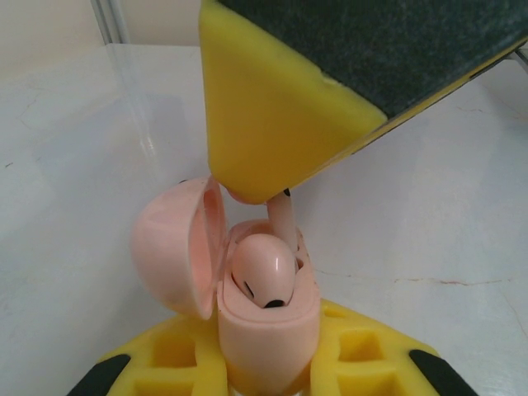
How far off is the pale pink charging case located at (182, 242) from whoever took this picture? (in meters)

about 0.060 meters

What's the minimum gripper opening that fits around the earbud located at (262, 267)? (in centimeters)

about 1.3 centimeters

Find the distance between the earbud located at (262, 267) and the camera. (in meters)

about 0.065 meters

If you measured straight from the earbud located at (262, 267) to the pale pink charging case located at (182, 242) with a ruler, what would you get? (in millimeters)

about 17 millimeters

